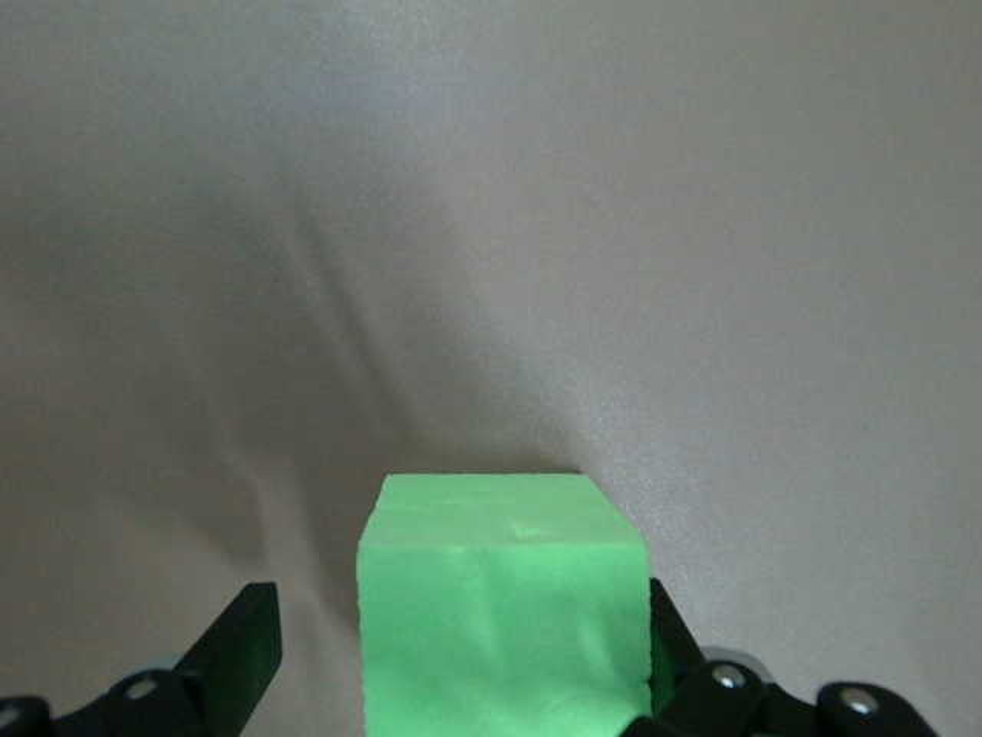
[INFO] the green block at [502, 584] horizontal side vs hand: right
